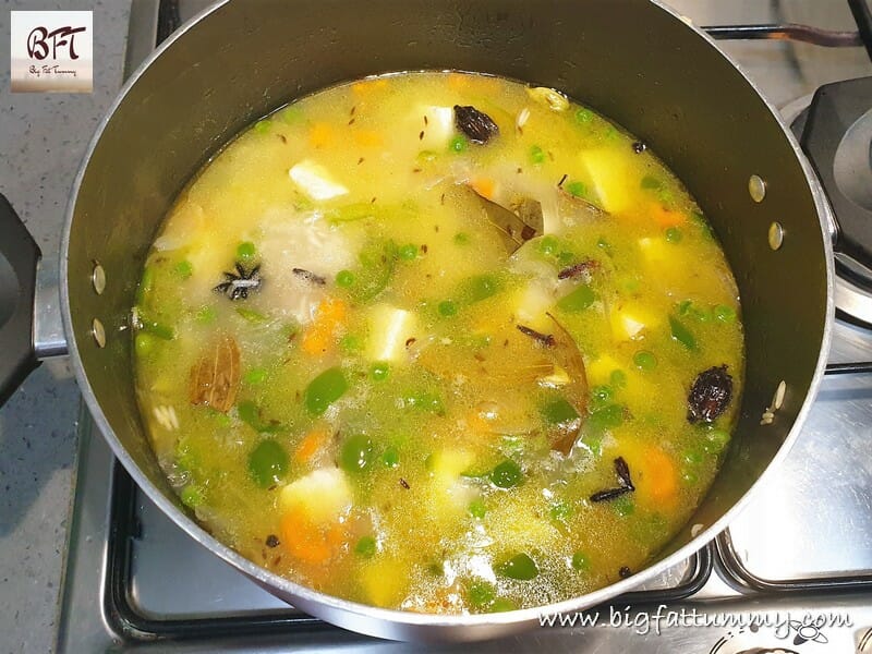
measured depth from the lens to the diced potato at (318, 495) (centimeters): 40.8
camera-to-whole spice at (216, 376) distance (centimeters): 42.8
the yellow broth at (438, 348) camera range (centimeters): 43.4
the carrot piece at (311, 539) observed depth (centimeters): 40.2
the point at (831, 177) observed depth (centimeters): 43.0
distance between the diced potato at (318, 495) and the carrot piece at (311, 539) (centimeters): 1.5
